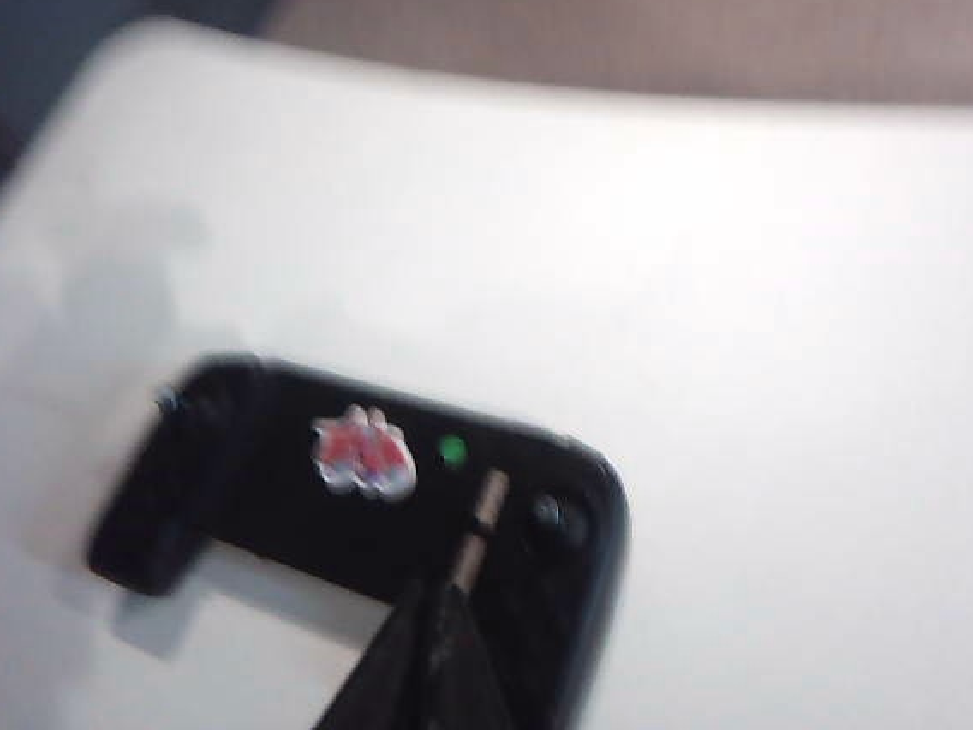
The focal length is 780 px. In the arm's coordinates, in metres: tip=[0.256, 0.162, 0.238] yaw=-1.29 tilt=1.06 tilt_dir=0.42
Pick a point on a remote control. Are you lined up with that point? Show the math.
Remote control: pixel (293, 508)
Where the gripper would land if lowered vertically: (635, 702)
Gap right in the picture: about -0.134 m
Gap up in the picture: about 0.068 m
Picture right, in the arm's axes = (cos(yaw), sin(yaw)) = (cos(-1.29), sin(-1.29)) = (0.277, -0.961)
Picture up, in the arm's axes = (-sin(yaw), cos(yaw)) = (0.961, 0.277)
Move = gap right * picture right + gap up * picture up = -0.134 * (0.277, -0.961) + 0.068 * (0.961, 0.277) = (0.028, 0.148) m
Goal = tip + move = (0.256, 0.162) + (0.028, 0.148) = (0.284, 0.310) m
Length of the move = sqrt(0.028^2 + 0.148^2) = 0.151 m
Lined up (within 0.02 m)? 0.151 >= 0.02, so no
